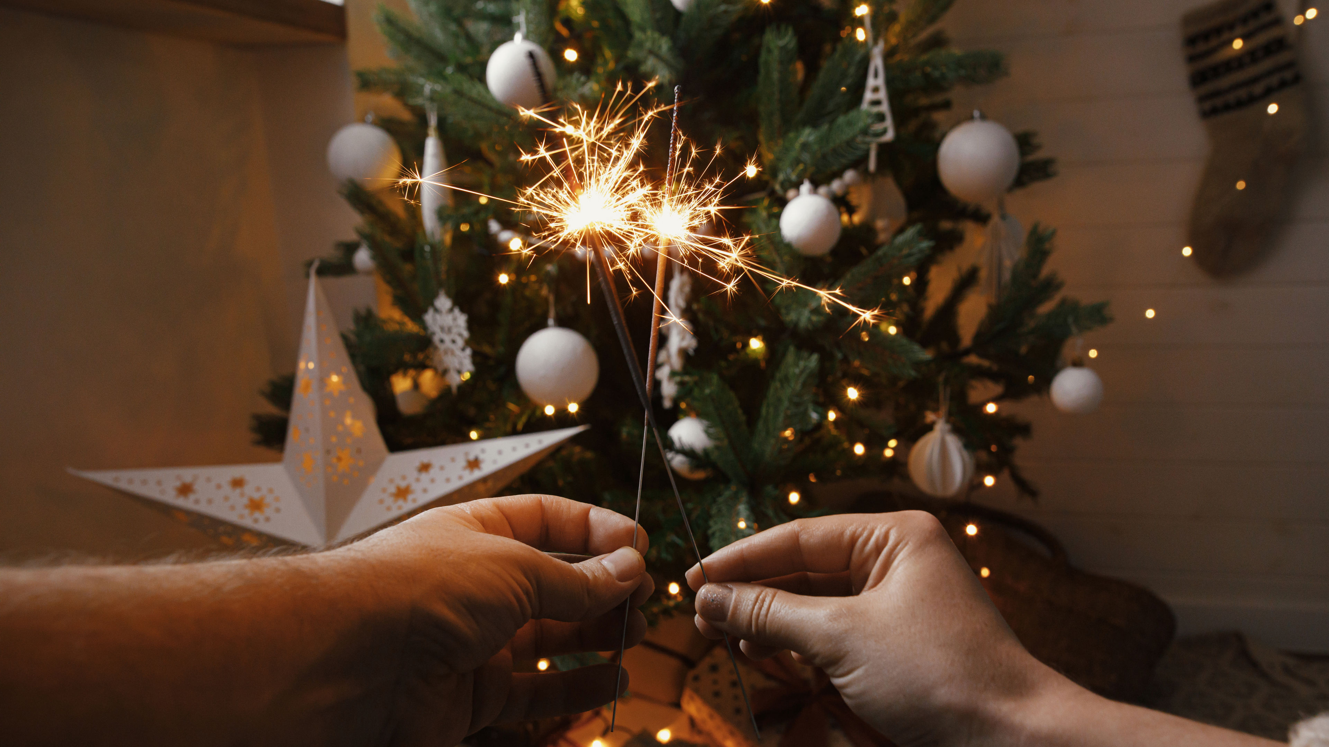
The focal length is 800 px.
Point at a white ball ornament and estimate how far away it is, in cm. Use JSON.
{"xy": [978, 160], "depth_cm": 60.6}
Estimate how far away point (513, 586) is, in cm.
37.2
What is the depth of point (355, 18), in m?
0.845
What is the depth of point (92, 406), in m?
0.736
